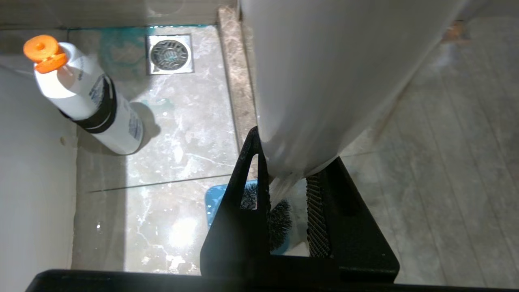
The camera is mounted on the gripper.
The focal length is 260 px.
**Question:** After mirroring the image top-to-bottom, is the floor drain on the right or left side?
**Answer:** left

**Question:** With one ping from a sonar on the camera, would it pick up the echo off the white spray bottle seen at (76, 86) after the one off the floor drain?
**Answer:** no

